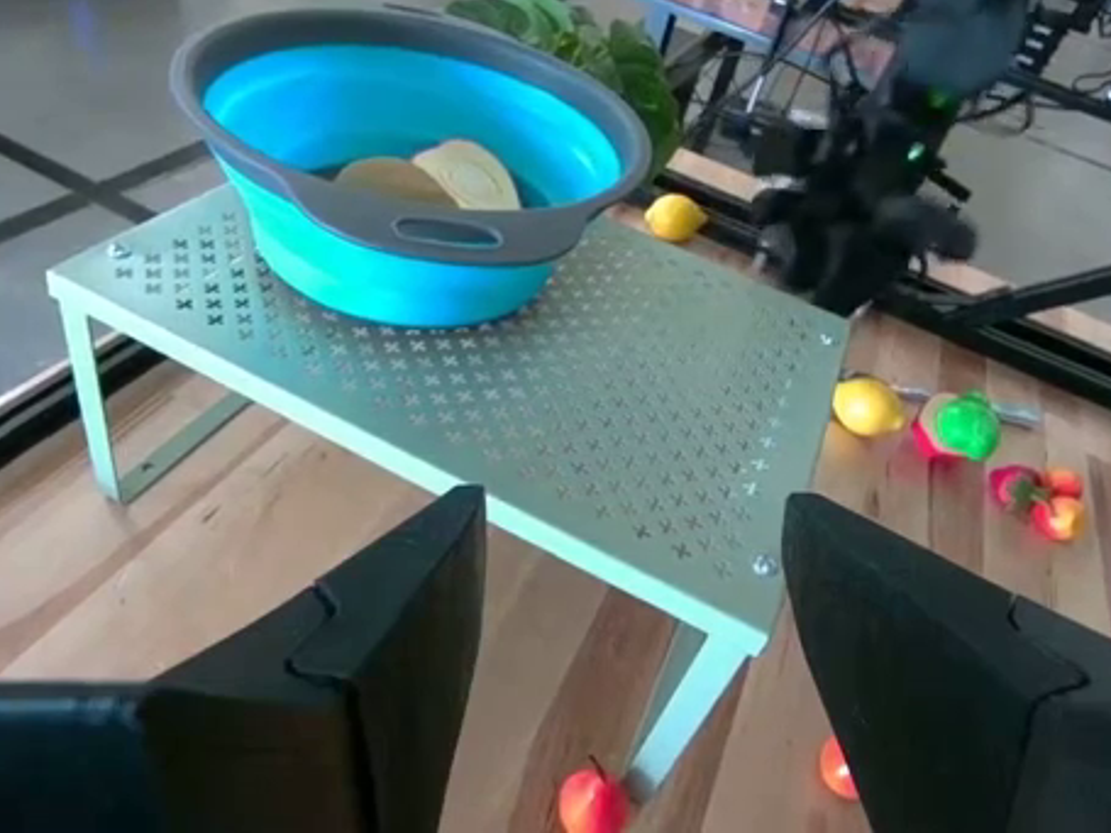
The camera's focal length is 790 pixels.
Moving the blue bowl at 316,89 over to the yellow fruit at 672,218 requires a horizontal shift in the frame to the right.
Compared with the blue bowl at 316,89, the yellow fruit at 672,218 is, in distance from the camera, farther.
